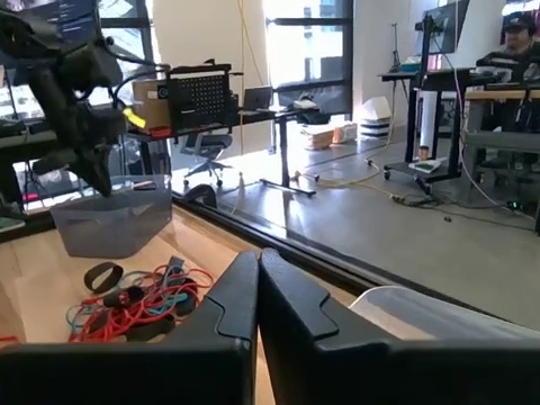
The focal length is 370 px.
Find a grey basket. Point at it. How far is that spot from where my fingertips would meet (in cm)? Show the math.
Where the fingertips would meet: at (260, 266), depth ≈ 10.9 cm
Grey basket: at (107, 226), depth ≈ 53.5 cm
Ahead = object depth - fingertip depth = 53.5 - 10.9 = 42.6 cm
Right of the fingertips ≈ -18.4 cm
Down from the fingertips ≈ 1.4 cm
Total distance = sqrt(ahead^2 + right^2 + down^2) = sqrt(42.6^2 + (-18.4)^2 + 1.4^2) = 46.4 cm
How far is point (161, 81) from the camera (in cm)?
242.0
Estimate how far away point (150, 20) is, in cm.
345.1
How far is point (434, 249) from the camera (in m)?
2.237
